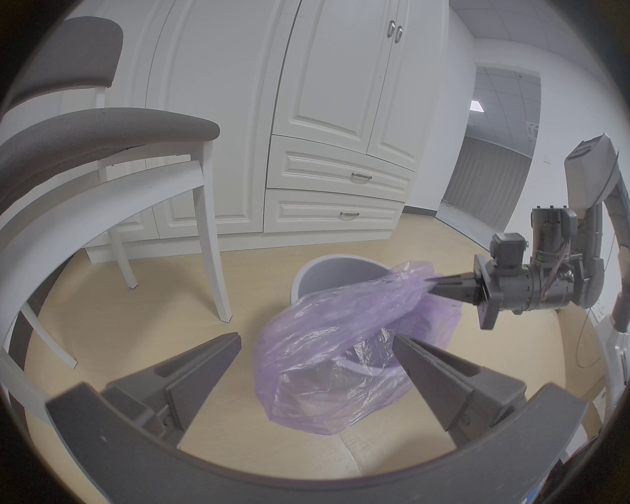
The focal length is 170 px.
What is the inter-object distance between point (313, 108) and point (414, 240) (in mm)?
1093

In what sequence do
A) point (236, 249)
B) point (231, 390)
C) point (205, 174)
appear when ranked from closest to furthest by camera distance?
point (205, 174) → point (231, 390) → point (236, 249)

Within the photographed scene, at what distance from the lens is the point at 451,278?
191 millimetres

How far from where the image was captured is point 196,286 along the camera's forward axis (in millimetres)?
469

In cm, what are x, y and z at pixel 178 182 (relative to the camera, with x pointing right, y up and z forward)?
(-16.9, 8.8, 16.7)

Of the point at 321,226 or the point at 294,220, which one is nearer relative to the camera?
the point at 294,220

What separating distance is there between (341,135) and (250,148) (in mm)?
332

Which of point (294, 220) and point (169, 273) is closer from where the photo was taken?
point (169, 273)

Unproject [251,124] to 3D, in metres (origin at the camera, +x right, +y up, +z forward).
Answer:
(-0.193, 0.393, 0.425)

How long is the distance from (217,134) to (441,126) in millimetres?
2222

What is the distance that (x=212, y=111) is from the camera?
14.00 inches

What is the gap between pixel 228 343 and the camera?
76 millimetres

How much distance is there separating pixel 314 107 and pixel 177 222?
0.615 metres

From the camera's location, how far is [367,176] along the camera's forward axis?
2.254ft

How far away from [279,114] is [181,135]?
0.444 metres

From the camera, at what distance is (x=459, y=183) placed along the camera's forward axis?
4782mm

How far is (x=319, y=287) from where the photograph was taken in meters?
0.329

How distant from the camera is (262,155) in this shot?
49.5 centimetres

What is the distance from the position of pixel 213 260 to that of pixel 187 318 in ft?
0.768

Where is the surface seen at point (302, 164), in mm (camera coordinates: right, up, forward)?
(-44, 315, 563)

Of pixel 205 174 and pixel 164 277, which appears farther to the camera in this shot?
pixel 164 277

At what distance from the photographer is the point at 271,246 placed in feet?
2.383

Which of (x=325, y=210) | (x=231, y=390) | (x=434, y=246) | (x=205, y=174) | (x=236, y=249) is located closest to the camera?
(x=205, y=174)
